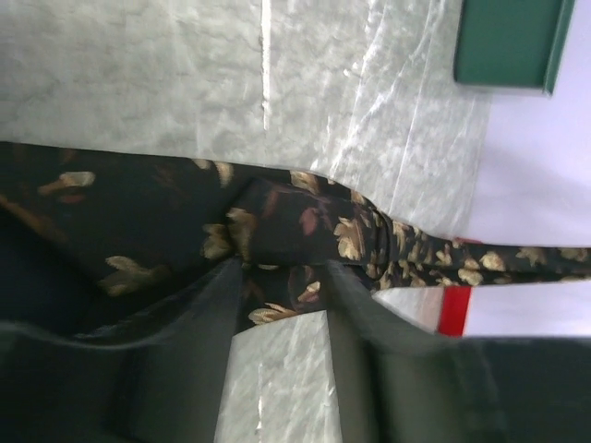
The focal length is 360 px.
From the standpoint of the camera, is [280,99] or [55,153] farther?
[280,99]

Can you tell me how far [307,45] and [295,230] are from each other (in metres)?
0.085

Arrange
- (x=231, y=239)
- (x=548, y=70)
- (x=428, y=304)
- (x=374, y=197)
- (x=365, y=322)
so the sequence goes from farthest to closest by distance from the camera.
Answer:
1. (x=428, y=304)
2. (x=548, y=70)
3. (x=374, y=197)
4. (x=231, y=239)
5. (x=365, y=322)

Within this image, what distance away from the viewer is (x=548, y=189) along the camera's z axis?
63.3 cm

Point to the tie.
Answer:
(277,221)

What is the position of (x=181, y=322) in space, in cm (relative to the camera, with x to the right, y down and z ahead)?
(-2.6, 2.2, 8.1)

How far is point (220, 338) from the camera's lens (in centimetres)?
10.7

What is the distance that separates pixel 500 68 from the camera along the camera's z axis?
342mm

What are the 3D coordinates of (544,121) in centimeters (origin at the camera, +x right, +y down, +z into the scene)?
(42.8, -17.5, 61.1)

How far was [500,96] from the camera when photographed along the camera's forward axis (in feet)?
2.093

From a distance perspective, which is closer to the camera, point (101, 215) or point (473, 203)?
point (101, 215)

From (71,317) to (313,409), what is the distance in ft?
0.680

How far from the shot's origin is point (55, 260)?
0.300 feet

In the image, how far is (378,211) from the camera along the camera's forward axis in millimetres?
250

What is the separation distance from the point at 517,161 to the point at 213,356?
710 mm

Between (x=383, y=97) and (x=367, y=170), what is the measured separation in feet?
0.165

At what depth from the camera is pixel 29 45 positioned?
82 millimetres

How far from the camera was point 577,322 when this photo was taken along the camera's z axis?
2.164 ft
